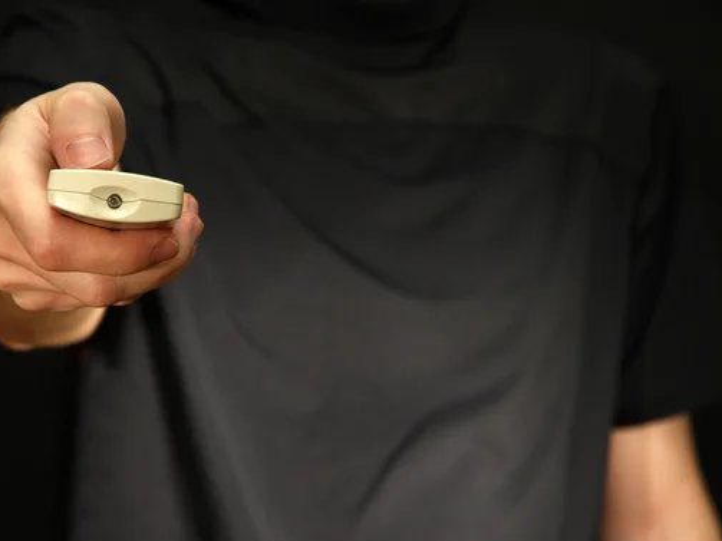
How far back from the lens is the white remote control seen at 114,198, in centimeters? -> 47.1 centimeters
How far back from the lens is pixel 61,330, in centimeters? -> 62.5 centimeters
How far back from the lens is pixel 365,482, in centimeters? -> 68.1 centimeters
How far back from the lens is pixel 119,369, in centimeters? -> 66.5 centimeters
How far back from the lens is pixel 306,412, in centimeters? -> 68.2 centimeters
